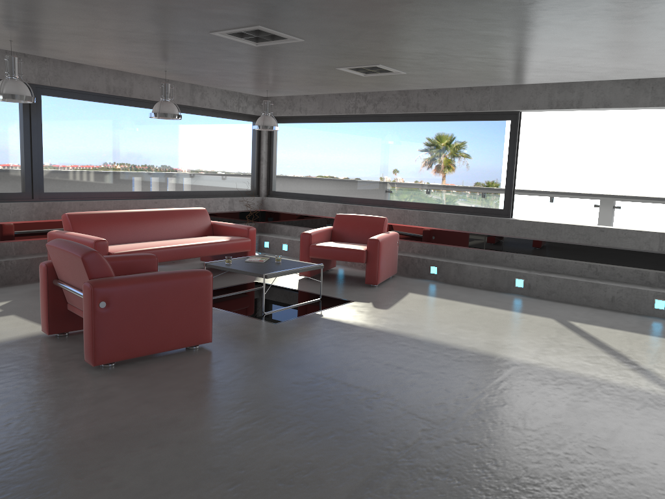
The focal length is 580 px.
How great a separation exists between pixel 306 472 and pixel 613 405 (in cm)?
237

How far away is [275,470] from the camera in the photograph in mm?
3007

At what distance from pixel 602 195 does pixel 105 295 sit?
26.5ft

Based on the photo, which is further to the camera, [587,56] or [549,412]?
[587,56]

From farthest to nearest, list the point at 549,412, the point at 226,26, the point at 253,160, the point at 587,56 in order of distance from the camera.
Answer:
the point at 253,160 → the point at 587,56 → the point at 226,26 → the point at 549,412

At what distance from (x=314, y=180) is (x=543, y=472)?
25.4 ft

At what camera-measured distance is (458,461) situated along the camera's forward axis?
125 inches

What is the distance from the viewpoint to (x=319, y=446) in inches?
129

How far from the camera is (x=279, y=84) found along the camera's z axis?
766 centimetres

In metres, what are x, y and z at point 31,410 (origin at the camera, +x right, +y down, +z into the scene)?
(-1.87, 1.00, 3.57)

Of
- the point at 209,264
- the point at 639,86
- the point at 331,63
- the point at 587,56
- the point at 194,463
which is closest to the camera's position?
the point at 194,463

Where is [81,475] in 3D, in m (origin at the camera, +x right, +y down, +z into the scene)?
(-1.25, 1.13, 2.88)

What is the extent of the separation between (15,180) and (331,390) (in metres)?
5.51

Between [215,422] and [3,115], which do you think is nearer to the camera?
[215,422]

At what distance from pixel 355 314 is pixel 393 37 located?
293 cm

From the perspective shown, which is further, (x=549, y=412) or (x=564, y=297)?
(x=564, y=297)

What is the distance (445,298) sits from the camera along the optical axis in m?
7.27

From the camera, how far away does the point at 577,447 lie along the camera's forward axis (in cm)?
340

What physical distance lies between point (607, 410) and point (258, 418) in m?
2.39

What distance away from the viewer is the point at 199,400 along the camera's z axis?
12.6ft

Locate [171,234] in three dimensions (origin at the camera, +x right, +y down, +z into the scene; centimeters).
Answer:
(-227, -22, 814)

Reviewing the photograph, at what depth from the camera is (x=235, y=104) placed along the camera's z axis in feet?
32.9

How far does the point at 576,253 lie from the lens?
7618 mm
